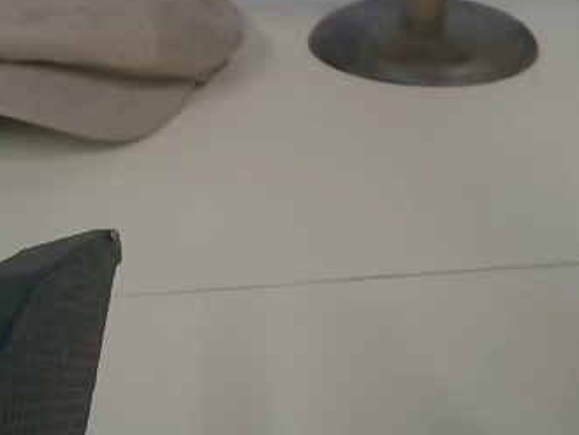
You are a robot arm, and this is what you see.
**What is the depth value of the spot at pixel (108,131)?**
0.352 metres from the camera.

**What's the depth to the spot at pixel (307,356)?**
Approximately 0.221 metres.

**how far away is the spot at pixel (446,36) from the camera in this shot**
I'd say 0.451 metres.

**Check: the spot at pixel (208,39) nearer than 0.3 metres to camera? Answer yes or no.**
No.

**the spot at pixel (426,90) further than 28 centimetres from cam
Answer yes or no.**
Yes.

